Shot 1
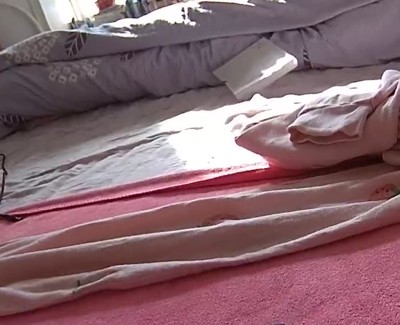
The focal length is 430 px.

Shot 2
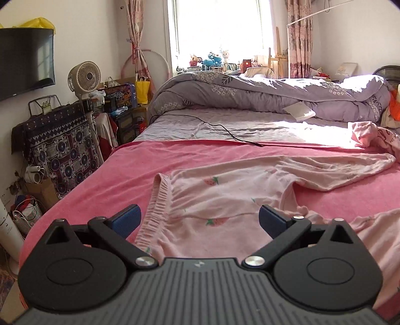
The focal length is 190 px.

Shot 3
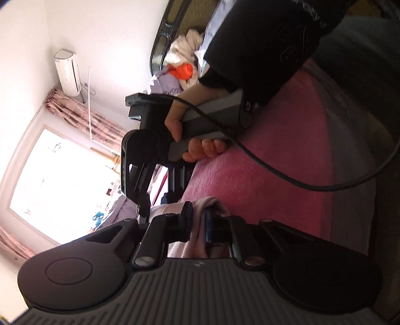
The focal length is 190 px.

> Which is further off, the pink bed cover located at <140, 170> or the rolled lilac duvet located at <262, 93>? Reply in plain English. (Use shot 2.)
The rolled lilac duvet is the farther one.
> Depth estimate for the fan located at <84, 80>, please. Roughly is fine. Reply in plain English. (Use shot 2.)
The depth is 1066 millimeters.
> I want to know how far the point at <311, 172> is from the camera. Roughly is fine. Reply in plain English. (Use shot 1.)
Looks like 402 millimeters.
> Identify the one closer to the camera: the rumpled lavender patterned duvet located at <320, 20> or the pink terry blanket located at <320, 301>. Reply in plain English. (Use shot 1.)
The closer one is the pink terry blanket.
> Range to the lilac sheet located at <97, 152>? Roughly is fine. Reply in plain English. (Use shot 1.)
I'd estimate 675 millimeters.
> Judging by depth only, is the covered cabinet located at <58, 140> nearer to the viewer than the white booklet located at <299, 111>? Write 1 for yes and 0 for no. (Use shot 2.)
0
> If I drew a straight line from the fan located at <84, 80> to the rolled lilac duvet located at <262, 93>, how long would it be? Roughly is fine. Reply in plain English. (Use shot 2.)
Roughly 1224 millimeters in a straight line.
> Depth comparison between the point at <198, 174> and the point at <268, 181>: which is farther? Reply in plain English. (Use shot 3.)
The point at <198, 174>.
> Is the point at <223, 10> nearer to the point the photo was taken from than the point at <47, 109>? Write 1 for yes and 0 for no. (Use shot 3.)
1
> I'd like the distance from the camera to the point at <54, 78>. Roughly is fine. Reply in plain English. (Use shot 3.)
The depth is 2022 millimeters.
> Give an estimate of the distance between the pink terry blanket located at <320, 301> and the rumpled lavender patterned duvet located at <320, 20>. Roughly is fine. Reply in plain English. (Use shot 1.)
Looks like 760 millimeters.
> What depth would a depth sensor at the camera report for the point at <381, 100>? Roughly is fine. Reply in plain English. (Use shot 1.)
The point at <381, 100> sits about 376 millimeters away.
